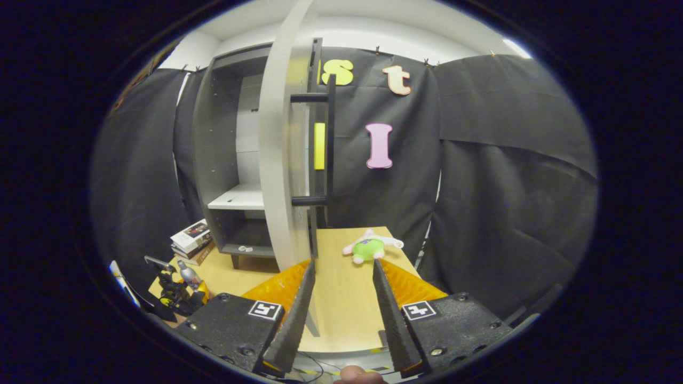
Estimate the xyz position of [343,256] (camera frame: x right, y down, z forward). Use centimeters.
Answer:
(0.4, 29.1, 70.1)

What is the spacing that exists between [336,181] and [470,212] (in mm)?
743

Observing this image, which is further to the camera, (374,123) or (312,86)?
(374,123)

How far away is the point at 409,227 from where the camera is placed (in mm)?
1023

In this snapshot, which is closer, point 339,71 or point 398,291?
point 398,291

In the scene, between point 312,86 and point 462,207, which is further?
point 462,207

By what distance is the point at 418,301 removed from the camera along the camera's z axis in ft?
0.24

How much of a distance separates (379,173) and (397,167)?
4.12 inches

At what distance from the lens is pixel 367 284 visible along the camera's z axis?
1.780ft

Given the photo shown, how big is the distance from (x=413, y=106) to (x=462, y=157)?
0.40 m

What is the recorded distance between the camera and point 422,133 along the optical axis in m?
0.81

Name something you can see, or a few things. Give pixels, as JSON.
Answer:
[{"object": "door", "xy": [283, 160]}]

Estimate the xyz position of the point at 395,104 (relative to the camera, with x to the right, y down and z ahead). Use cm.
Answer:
(27.0, -53.8, 75.0)

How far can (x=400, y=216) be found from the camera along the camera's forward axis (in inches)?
38.92

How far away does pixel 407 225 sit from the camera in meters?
1.02

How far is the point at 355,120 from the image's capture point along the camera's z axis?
30.58 inches

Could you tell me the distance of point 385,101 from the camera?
0.74m

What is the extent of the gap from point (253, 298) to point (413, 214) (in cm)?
103.5
